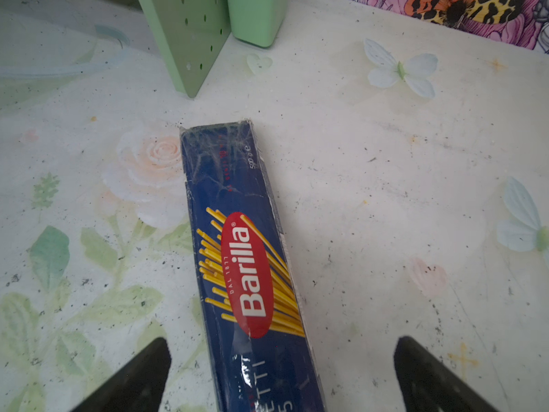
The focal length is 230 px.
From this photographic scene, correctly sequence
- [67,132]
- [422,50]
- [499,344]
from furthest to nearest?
1. [422,50]
2. [67,132]
3. [499,344]

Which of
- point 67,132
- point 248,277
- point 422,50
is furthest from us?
point 422,50

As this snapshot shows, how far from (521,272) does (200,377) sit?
307mm

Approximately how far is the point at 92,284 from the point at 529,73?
576mm

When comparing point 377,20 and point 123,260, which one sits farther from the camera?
point 377,20

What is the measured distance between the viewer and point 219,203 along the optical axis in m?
0.182

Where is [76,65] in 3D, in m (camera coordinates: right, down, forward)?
(-0.231, -0.154, 0.286)

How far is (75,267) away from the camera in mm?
200

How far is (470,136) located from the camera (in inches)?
10.77

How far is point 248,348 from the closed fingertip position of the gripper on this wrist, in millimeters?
64

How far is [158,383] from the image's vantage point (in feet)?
0.266

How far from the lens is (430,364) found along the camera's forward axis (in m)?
0.072

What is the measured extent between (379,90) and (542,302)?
266mm

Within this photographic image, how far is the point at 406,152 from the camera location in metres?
0.260

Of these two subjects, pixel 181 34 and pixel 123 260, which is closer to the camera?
pixel 123 260

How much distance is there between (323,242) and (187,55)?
22.2 centimetres

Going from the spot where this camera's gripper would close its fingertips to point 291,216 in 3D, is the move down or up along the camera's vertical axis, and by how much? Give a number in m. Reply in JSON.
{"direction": "up", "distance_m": 0.044}

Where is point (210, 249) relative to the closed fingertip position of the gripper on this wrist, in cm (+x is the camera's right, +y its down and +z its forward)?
(-4.9, -2.4, 8.0)

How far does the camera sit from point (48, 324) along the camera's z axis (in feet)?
0.601

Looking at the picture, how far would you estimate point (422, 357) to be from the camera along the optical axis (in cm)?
7.5

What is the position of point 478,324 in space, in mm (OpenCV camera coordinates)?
(183, 99, 194)

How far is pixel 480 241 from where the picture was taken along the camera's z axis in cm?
22.4

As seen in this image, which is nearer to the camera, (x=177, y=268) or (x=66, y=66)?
(x=177, y=268)

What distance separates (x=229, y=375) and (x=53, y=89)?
33.5 centimetres

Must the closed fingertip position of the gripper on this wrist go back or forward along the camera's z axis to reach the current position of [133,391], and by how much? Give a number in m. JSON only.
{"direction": "back", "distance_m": 0.024}

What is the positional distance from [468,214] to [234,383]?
0.265m

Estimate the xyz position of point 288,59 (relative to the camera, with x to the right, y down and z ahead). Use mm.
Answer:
(19, -176, 307)
